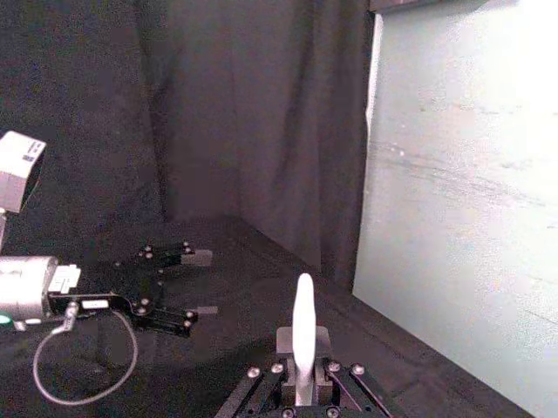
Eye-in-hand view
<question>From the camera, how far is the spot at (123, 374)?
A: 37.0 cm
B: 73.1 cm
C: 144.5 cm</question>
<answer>A</answer>
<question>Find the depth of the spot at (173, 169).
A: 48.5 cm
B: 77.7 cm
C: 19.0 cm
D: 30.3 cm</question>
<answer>B</answer>
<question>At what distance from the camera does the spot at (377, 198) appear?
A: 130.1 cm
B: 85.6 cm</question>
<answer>B</answer>
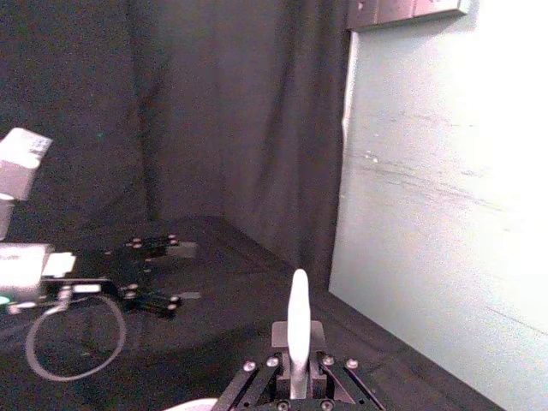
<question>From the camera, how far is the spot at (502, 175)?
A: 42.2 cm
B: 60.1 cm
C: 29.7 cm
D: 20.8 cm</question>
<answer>B</answer>
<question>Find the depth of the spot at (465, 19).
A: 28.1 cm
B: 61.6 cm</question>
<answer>B</answer>
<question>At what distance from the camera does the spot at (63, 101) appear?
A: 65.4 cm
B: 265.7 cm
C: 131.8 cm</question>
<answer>A</answer>
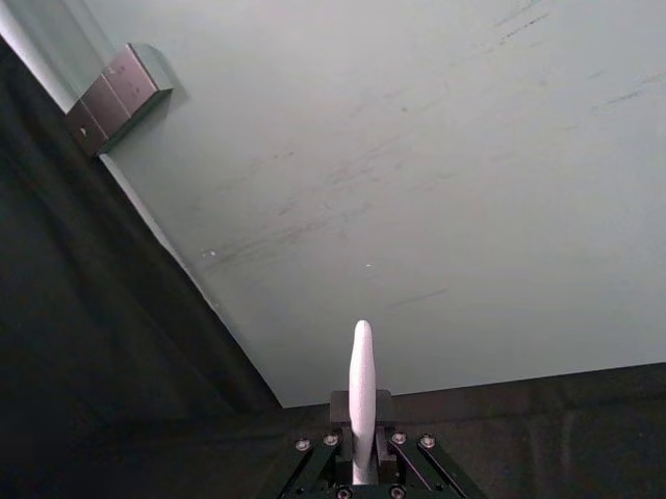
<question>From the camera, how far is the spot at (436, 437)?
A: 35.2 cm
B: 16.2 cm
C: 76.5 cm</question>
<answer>A</answer>
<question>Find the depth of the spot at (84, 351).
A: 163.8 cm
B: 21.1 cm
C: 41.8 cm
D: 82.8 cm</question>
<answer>D</answer>
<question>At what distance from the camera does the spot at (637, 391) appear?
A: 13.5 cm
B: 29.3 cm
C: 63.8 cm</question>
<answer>B</answer>
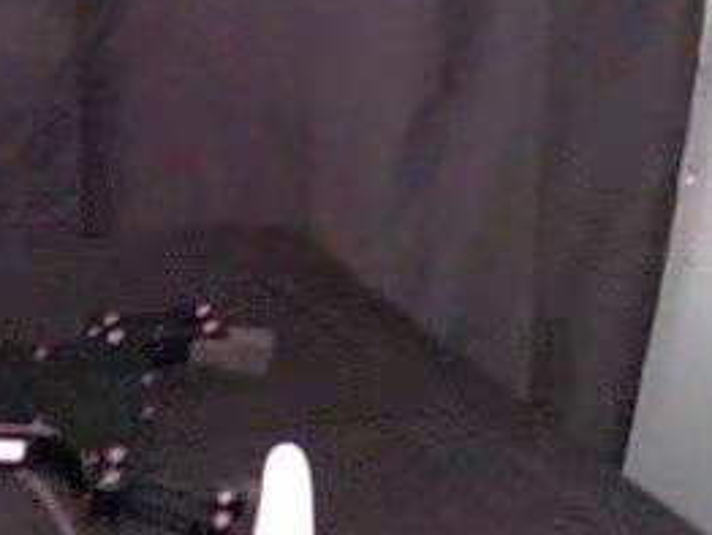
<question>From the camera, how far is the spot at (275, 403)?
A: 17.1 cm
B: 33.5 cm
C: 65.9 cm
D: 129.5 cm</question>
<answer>C</answer>
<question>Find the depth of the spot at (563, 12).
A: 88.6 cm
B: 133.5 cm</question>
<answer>A</answer>
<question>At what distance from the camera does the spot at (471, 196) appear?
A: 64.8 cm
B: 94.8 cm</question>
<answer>B</answer>
